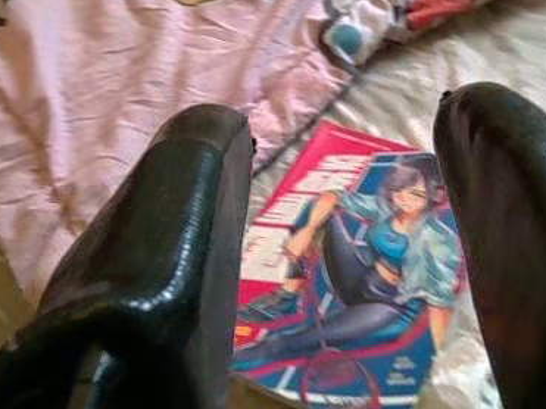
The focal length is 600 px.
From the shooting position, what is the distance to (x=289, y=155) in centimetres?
45.3

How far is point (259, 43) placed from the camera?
497mm

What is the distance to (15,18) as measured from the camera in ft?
1.629

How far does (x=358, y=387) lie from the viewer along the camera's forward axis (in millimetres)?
333

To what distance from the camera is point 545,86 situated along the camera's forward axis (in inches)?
19.30

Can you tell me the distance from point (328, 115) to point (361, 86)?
0.156 ft

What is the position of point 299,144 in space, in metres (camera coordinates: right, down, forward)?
(0.021, -0.046, 0.458)

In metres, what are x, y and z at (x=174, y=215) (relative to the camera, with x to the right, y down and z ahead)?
(-0.011, 0.001, 0.068)

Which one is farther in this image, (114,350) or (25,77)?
(25,77)

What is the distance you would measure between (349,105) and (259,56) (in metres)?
0.083

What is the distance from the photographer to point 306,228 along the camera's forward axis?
40.4 cm

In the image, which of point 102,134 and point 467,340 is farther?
point 102,134

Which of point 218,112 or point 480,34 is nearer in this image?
point 218,112

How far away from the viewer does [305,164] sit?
44.2 cm

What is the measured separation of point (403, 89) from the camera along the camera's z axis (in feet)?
1.639

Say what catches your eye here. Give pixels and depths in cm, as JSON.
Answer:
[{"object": "comic book", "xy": [346, 275], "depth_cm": 37.9}]

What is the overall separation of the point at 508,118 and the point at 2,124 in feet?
1.471

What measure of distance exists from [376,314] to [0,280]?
25.8 centimetres
